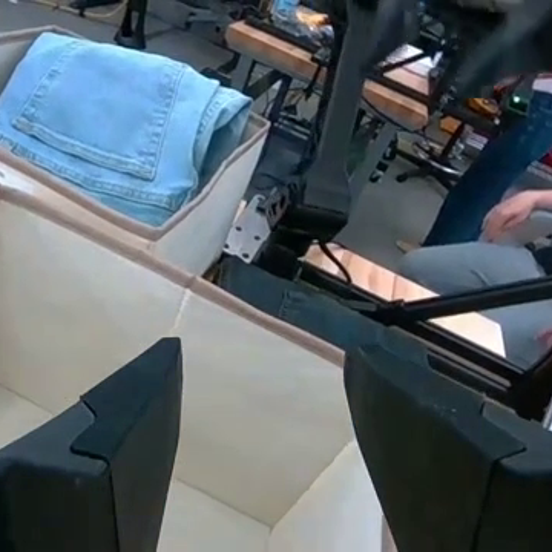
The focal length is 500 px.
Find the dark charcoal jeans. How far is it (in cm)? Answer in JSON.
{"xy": [281, 298], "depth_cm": 57.7}
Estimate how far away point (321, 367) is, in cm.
29.9
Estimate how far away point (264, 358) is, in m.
0.31
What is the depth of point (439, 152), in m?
3.19
